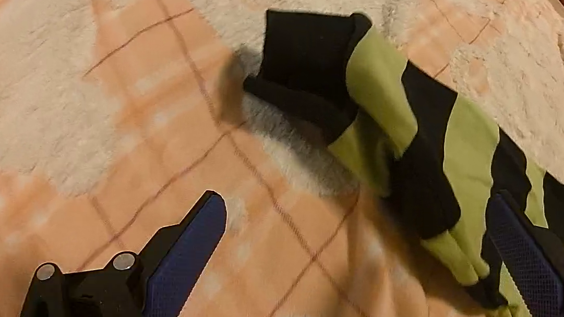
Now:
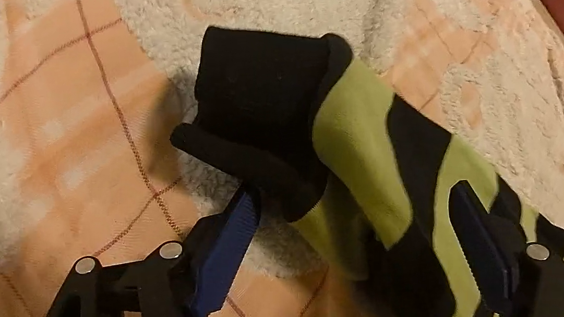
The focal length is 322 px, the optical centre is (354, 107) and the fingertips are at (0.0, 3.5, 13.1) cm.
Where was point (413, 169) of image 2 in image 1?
[425, 113]
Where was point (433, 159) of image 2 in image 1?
[443, 110]
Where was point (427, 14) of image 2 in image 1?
[437, 3]
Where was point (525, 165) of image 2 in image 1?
[532, 130]
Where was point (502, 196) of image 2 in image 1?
[506, 147]
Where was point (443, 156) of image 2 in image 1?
[451, 108]
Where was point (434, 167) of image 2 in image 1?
[444, 117]
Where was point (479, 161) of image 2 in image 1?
[482, 115]
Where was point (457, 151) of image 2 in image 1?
[463, 106]
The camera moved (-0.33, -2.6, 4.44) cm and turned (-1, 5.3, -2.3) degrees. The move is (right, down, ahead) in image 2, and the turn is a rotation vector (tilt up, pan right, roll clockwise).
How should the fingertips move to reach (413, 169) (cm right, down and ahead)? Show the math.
In image 1: (425, 113)
Lens distortion: small
Corrected for the turn = (425, 113) rotated by (1, -5.3, 2.3) degrees = (394, 110)
Parallax in y = 110 − 169 = -59 px
Pixels from centre = 110 − 107 = 3 px
Depth = (focal length × move down − pixels from centre × move ahead) / parallax = (322 × (-2.6) − 3 × 4.44) / (-59) = (-837.2 − 13.32) / (-59) = -850.52 / (-59) = 14.4 cm
Right of the camera = (x − centre x) × depth / focal length = (413 − 354) × 14.4 / 322 = 2.6 cm
Down from the camera = (y − centre y) × depth / focal length = (169 − 107) × 14.4 / 322 = 2.8 cm
Offset = (right, down, depth) − fingertips = (2.6, 2.8, 14.4) − (0.0, 3.5, 13.1) = (2.6, -0.7, 1.3) cm
Between the fingers? maybe
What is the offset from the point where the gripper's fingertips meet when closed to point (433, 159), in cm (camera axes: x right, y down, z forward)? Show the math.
In image 1: (443, 110)
Lens distortion: small
Corrected for the turn = (443, 110) rotated by (1, -5.3, 2.3) degrees = (412, 107)
Parallax in y = 107 − 159 = -52 px
Pixels from centre = 107 − 107 = 0 px
Depth = (focal length × move down − pixels from centre × move ahead) / parallax = (322 × (-2.6) − 0 × 4.44) / (-52) = (-837.2 − 0) / (-52) = -837.2 / (-52) = 16.1 cm
Right of the camera ≈ 4.1 cm
Down from the camera ≈ 2.7 cm
Offset = (right, down, depth) − fingertips = (4.1, 2.7, 16.1) − (0.0, 3.5, 13.1) = (4.1, -0.8, 3.0) cm
Between the fingers? no
